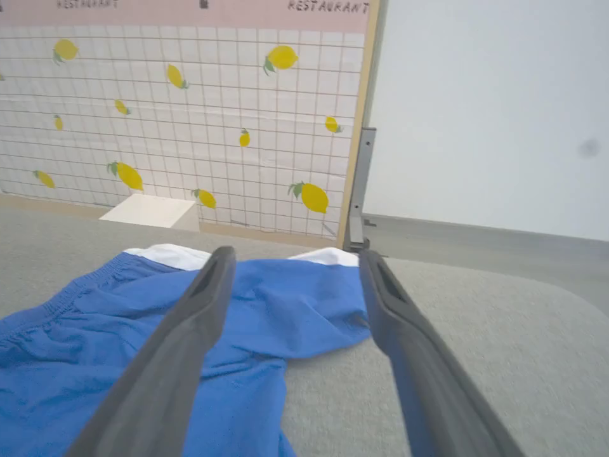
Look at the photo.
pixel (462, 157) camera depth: 976 millimeters
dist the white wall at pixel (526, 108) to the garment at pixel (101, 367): 1106 millimeters
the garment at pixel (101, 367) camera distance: 224 millimeters
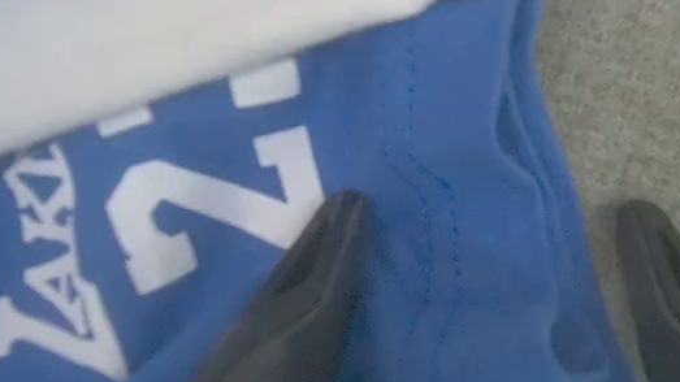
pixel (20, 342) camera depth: 102 millimeters
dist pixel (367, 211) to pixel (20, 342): 53 millimeters
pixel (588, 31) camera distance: 92 millimeters
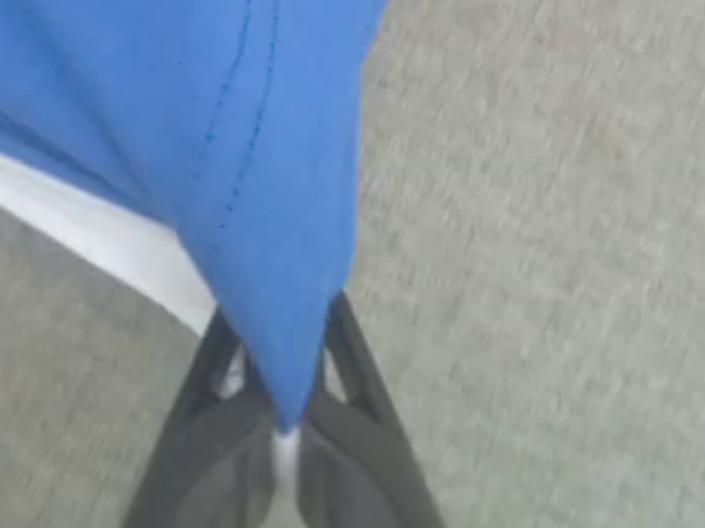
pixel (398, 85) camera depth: 142 millimeters
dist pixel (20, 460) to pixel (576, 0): 127 millimeters
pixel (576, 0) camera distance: 155 millimeters
